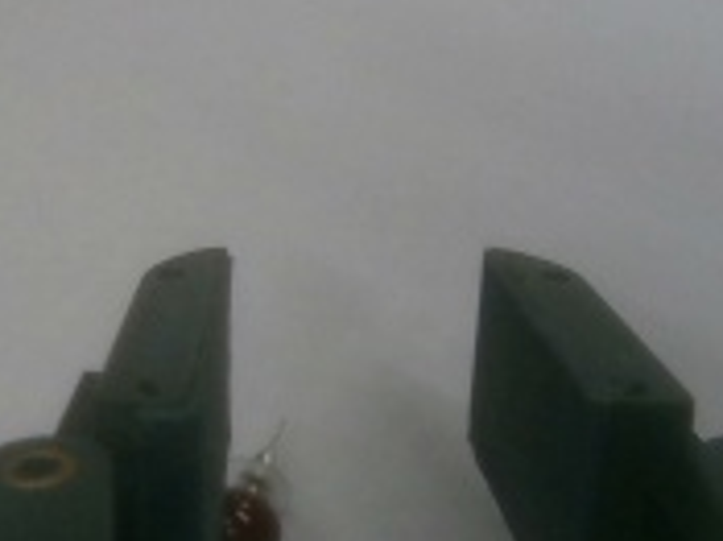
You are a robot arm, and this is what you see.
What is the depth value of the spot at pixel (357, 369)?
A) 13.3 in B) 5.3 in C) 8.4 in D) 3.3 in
B
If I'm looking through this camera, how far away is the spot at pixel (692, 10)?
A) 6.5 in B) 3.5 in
A
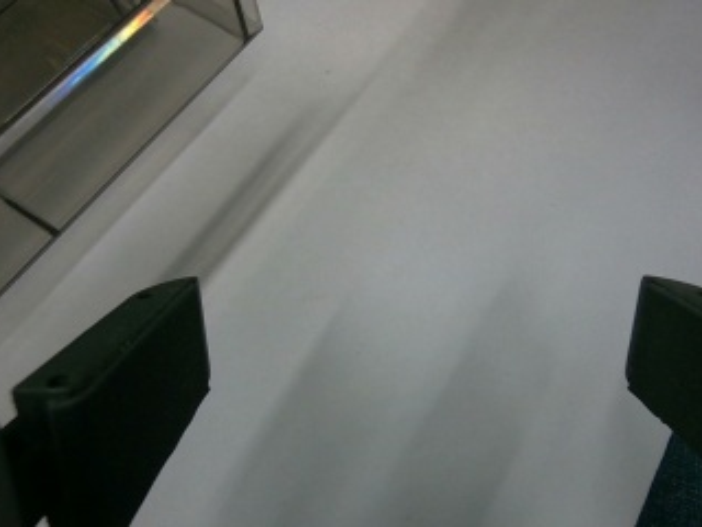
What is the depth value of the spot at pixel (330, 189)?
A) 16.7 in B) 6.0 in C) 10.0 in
B
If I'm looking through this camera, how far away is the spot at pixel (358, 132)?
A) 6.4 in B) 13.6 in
A
